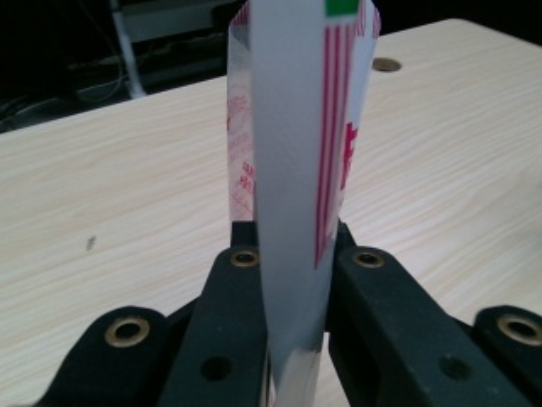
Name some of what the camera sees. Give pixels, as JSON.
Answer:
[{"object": "bag", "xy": [300, 153]}]

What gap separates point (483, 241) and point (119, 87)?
1.766 meters

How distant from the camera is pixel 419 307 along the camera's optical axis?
0.064m

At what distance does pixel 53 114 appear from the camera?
1.563m

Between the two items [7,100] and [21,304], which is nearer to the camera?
[21,304]

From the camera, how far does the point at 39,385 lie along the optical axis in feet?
0.723

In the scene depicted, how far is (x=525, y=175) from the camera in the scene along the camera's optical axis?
36.4 cm

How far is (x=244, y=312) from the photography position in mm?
63

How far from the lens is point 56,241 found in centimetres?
29.9

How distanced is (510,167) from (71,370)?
0.422 metres

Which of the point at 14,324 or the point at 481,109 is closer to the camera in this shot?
the point at 14,324

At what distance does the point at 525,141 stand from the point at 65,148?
0.499m

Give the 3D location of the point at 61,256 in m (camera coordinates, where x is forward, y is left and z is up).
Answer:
(0.288, 0.168, -0.043)

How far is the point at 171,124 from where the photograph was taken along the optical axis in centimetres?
42.2

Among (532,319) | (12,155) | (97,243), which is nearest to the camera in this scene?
(532,319)

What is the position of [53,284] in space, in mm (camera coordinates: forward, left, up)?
(271, 164, -61)

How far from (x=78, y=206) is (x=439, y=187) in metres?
0.335

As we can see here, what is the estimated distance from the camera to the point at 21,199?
0.334 metres
